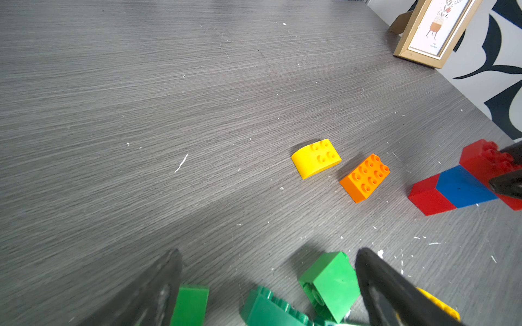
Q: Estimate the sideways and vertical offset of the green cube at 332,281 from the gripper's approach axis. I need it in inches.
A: right by 2.2 in, then down by 2.6 in
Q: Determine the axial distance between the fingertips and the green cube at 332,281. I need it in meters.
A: 0.028 m
